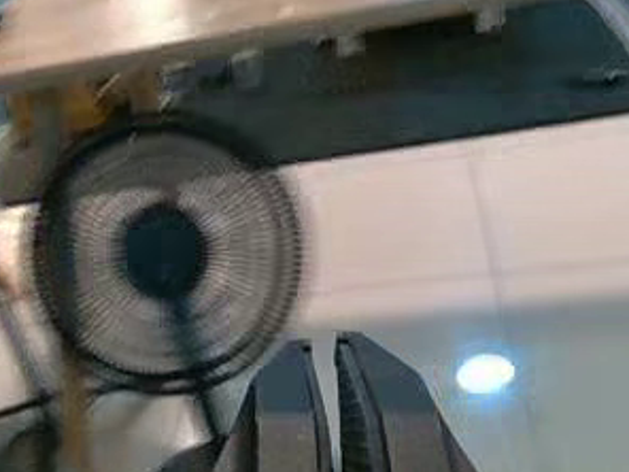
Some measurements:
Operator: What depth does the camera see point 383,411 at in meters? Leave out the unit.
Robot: 0.086
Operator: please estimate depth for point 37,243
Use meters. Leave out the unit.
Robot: 0.889
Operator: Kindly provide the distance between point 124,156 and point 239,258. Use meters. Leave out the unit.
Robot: 0.165
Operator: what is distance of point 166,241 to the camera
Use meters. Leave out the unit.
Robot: 0.913
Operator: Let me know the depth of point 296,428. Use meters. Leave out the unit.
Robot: 0.083
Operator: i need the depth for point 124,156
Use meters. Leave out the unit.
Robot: 0.911
